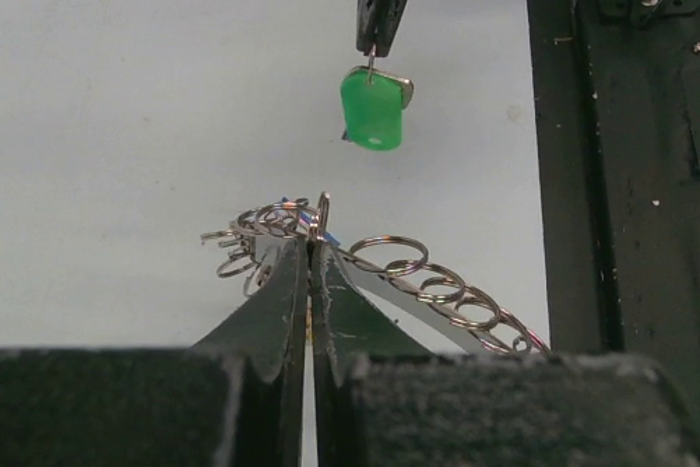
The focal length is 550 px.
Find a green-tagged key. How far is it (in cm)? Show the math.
Pixel: (370, 109)
Opposite edges: (341, 94), (404, 109)
Apparent size = √((404 − 341)² + (109 − 94)²) = 65 px
Real size ≈ 2.3 cm
Depth = focal length × real size ÷ apparent size = 550 × 2.3 ÷ 65 = 19.5 cm
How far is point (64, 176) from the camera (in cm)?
47.3
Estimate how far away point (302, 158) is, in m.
0.436
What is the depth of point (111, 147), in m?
0.477
